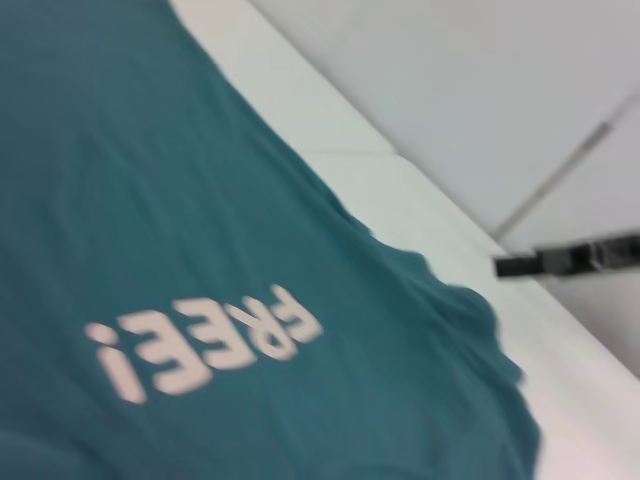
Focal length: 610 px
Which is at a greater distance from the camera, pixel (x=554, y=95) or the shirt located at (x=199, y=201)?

Pixel (x=554, y=95) is further.

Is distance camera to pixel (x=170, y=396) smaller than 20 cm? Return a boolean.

false

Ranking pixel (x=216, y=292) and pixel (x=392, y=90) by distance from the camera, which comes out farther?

Pixel (x=392, y=90), it's more distant.

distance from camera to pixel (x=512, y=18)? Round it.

Somewhere near 81 cm.

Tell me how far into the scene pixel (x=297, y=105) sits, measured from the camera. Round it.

I'd estimate 80 cm.

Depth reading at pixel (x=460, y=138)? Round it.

87 cm from the camera.

